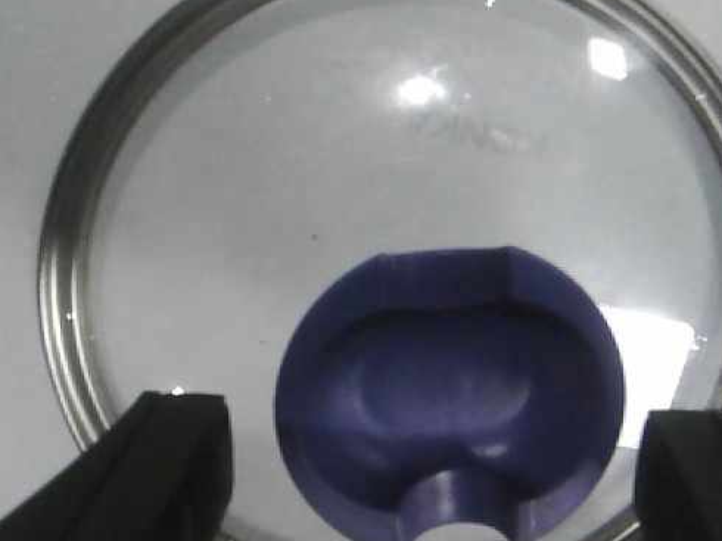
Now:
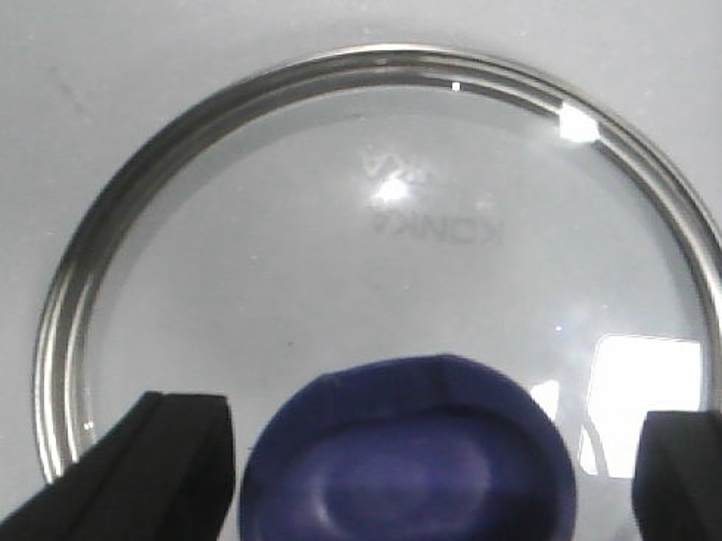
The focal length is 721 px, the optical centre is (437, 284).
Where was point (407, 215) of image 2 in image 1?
[447, 117]
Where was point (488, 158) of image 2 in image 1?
[540, 64]
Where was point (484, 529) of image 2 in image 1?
[522, 436]
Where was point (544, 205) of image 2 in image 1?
[591, 122]
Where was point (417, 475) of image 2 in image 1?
[460, 373]
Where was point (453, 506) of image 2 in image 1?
[492, 409]
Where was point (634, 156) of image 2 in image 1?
[690, 80]
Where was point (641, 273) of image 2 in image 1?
[679, 204]
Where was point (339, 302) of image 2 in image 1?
[367, 203]
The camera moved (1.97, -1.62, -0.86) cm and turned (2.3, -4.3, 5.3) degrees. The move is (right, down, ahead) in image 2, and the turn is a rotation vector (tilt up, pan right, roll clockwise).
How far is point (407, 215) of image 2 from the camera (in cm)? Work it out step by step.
Match in image 1: (447, 117)
Lens distortion: small
With the camera's turn undone = (447, 117) rotated by (-2.3, 4.3, -5.3) degrees = (487, 144)
Disparity in x = 487 - 407 = 80 px
Pixels from centre = 487 - 437 = 50 px
Depth = (focal length * move right - pixels from centre * move ahead) / disparity = (721 * 1.97 - 50 * (-0.86)) / 80 = (1420.37 - (-43)) / 80 = 1463.37 / 80 = 18.3 cm
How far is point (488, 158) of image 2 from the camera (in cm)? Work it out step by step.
Match in image 1: (540, 64)
Lens distortion: small
With the camera's turn undone = (540, 64) rotated by (-2.3, 4.3, -5.3) degrees = (575, 82)
Disparity in x = 575 - 488 = 87 px
Pixels from centre = 575 - 437 = 138 px
Depth = (focal length * move right - pixels from centre * move ahead) / disparity = (721 * 1.97 - 138 * (-0.86)) / 87 = (1420.37 - (-118.68)) / 87 = 1539.05 / 87 = 17.7 cm
